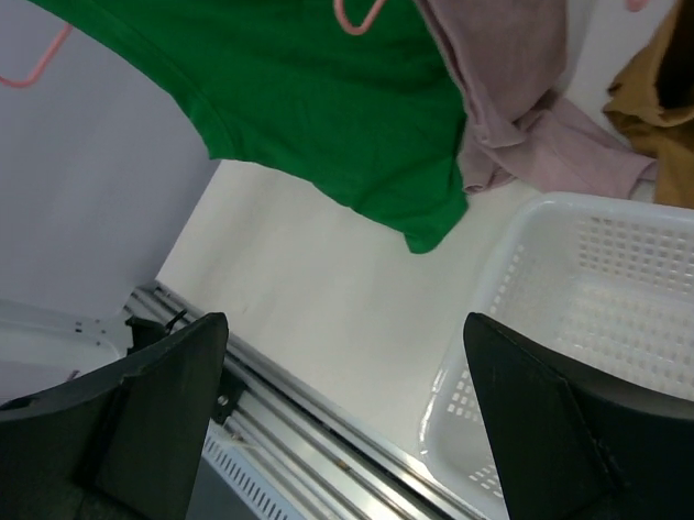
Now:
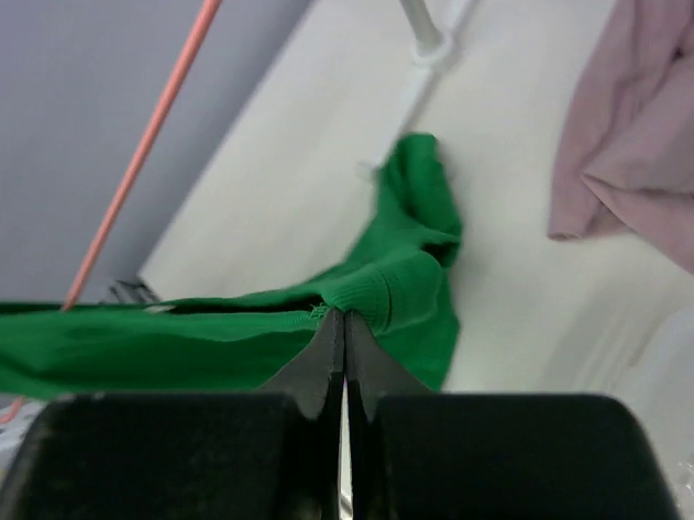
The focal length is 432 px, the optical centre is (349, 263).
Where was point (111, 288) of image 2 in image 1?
[132, 294]
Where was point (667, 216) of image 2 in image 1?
[533, 161]
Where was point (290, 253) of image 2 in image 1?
[279, 238]
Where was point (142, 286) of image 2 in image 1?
[158, 289]
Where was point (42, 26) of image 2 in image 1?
[76, 83]
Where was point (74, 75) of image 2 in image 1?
[99, 117]
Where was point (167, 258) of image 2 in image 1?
[179, 261]
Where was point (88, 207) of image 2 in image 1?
[112, 223]
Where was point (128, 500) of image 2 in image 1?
on the gripper
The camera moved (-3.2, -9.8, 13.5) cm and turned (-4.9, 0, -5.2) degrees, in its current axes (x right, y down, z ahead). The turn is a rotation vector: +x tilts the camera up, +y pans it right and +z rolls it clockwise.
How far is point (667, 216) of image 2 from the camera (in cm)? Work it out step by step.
Match in image 1: (533, 161)
Lens distortion: small
With the camera's turn undone = (533, 161) rotated by (4.9, 0, 5.2) degrees = (548, 139)
Parallax in x = 548 − 667 = -119 px
Pixels from centre = 548 − 349 = 199 px
Depth = (focal length × move right − pixels from centre × move ahead) ÷ parallax = (432 × (-3.2) − 199 × 13.5) ÷ (-119) = (-1382.4 − 2686.5) ÷ (-119) = -4068.9 ÷ (-119) = 34.2 cm
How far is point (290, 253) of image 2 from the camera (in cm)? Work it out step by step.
Match in image 1: (279, 238)
Lens distortion: small
With the camera's turn undone = (279, 238) rotated by (4.9, 0, 5.2) degrees = (283, 194)
Parallax in y = 194 − 253 = -59 px
Pixels from centre = 194 − 263 = -69 px
Depth = (focal length × move down − pixels from centre × move ahead) ÷ parallax = (432 × (-9.8) − (-69) × 13.5) ÷ (-59) = (-4233.6 − (-931.5)) ÷ (-59) = -3302.1 ÷ (-59) = 56.0 cm
